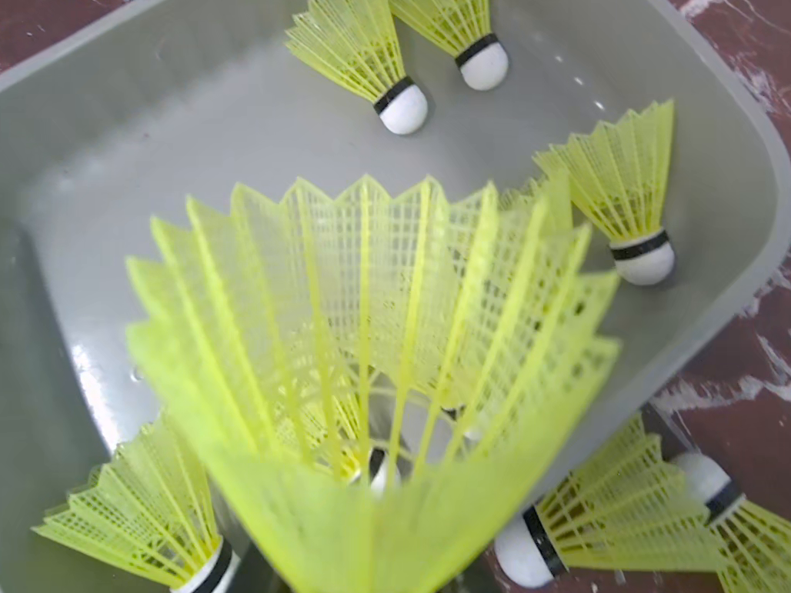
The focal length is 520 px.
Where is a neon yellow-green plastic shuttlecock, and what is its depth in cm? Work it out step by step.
Position in the image: (614, 160)
Endpoints: (600, 123), (668, 273)
Size in pixels = √((668 − 600)² + (273 − 123)²) = 165 px
Actual size ≈ 7.7 cm
Distance from the camera = focal length × actual size / size in pixels = 520 × 7.7 / 165 = 24.3 cm
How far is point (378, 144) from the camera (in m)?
0.292
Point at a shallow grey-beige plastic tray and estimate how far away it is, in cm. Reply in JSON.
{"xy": [168, 105], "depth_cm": 29.2}
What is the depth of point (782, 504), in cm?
23.7
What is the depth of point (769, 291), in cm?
26.9
